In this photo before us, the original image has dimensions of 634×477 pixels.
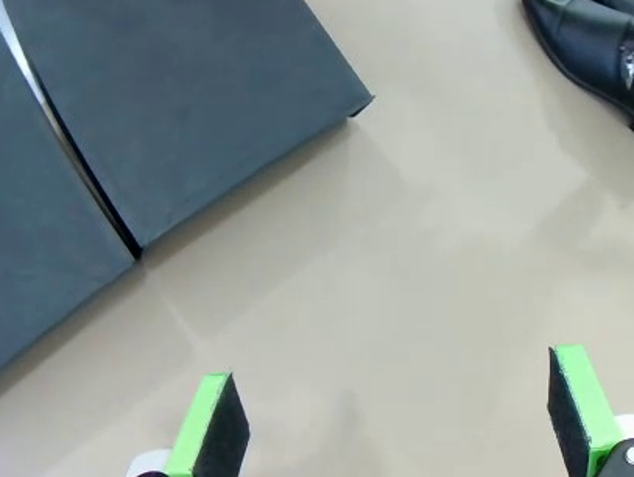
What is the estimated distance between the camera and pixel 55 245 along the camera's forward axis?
0.364 meters

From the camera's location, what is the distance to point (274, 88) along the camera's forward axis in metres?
0.421

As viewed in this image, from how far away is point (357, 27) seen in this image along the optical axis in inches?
21.20

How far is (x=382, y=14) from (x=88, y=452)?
1.598ft

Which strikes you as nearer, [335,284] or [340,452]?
[340,452]

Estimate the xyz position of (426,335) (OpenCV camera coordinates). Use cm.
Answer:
(8.6, 7.9, 44.3)

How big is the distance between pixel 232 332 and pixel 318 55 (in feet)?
0.744

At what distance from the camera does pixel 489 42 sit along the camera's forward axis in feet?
1.805

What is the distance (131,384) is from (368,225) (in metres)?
0.231

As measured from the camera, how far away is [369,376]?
428 mm

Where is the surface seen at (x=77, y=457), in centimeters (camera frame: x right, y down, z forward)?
(-18.6, 16.6, 38.4)

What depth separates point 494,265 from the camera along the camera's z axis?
1.534 feet

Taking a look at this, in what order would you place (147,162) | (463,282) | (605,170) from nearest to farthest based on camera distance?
(147,162), (463,282), (605,170)

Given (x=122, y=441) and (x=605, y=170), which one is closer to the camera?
(x=122, y=441)

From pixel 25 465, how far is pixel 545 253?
1.553 ft

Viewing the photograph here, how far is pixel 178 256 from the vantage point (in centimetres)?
44.5

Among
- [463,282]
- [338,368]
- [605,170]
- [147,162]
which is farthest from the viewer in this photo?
[605,170]

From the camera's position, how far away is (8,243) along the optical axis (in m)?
0.354

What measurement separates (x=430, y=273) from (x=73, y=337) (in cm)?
29.4

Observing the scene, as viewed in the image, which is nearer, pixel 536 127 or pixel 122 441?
pixel 122 441

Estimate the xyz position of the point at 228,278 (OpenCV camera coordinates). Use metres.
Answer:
(-0.071, 0.032, 0.444)

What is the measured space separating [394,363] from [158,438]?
192 millimetres

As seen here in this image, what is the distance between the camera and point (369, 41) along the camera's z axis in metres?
0.533
